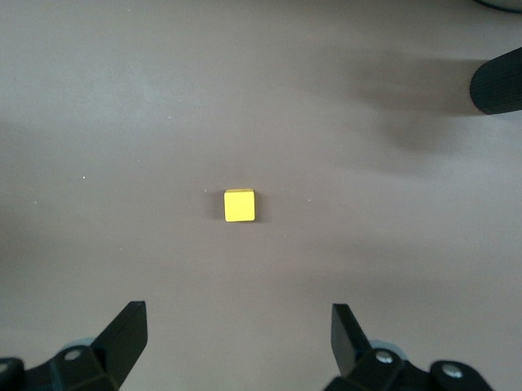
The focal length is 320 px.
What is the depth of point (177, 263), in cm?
59.5
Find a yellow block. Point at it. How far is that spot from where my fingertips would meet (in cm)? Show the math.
Where the fingertips would meet: at (242, 311), depth ≈ 16.4 cm
Yellow block: at (240, 205), depth ≈ 53.2 cm
Forward = object depth - fingertip depth = 53.2 - 16.4 = 36.8 cm
Right of the fingertips ≈ -2.8 cm
Down from the fingertips ≈ -4.5 cm
Straight-line distance = sqrt(forward^2 + right^2 + down^2) = sqrt(36.8^2 + (-2.8)^2 + (-4.5)^2) = 37.2 cm
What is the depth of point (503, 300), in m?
0.618
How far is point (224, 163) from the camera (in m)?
0.569
